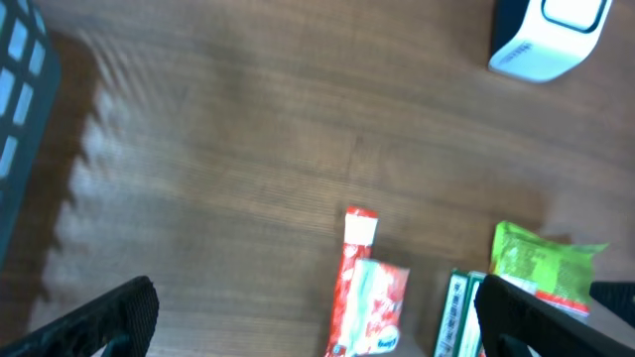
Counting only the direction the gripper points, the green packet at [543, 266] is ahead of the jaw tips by eighteen centimetres.
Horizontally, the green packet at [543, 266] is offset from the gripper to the right.
